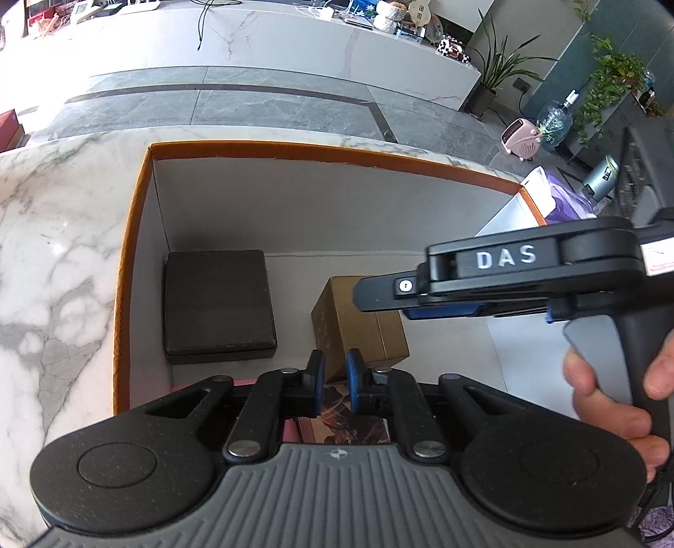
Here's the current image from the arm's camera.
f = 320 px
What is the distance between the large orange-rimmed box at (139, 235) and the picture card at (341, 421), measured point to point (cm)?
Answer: approx 16.2 centimetres
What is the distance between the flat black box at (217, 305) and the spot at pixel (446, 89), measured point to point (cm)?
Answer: approx 182.8 centimetres
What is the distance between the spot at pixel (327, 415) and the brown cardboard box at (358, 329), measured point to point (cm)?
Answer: approx 6.1 centimetres
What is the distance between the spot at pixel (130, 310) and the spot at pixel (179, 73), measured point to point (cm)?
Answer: approx 145.6 centimetres
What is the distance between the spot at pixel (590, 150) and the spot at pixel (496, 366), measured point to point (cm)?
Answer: approx 293.7 centimetres
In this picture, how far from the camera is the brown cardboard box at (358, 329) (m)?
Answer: About 0.189 metres from the camera.
